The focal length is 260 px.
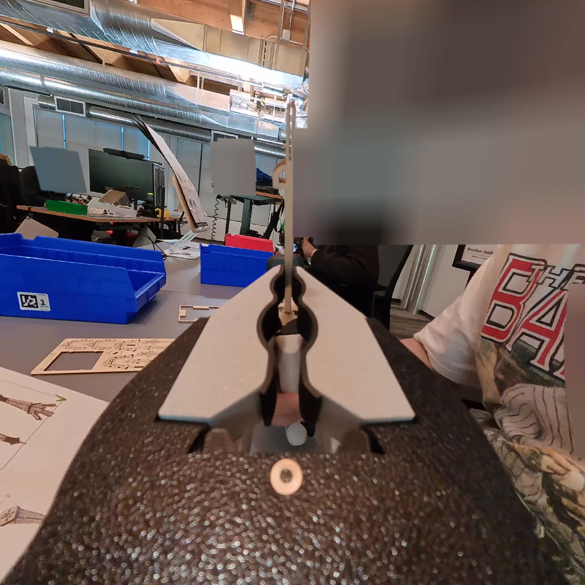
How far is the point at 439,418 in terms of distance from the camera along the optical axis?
0.064 metres

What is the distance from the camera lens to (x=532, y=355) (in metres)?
0.257

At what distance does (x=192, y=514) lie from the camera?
44mm

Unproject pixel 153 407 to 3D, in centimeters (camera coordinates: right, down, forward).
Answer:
(-3.5, 2.9, 6.5)

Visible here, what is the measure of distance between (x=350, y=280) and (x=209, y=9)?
4237mm

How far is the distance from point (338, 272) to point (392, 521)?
103.4 centimetres

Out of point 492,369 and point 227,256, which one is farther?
point 227,256

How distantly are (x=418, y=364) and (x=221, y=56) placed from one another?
403.2 centimetres

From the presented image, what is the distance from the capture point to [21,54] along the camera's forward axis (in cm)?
436.8

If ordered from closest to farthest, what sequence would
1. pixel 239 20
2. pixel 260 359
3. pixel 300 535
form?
pixel 300 535, pixel 260 359, pixel 239 20

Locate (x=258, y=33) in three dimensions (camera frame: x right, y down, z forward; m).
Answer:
(-0.449, -3.328, 3.422)

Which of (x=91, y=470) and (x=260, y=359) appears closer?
(x=91, y=470)

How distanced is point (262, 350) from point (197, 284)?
0.742m

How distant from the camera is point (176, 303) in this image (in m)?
0.595

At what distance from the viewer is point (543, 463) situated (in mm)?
222

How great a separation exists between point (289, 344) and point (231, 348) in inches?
6.44

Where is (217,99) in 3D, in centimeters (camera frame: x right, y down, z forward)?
(-141.9, -360.8, 495.9)

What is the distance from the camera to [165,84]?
4751mm

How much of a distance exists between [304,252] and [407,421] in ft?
3.877

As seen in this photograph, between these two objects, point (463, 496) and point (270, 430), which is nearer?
point (463, 496)

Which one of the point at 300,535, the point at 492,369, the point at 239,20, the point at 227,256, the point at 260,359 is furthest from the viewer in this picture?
the point at 239,20

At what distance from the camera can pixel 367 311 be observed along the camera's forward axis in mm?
1182

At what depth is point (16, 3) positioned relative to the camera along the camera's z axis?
264.1cm
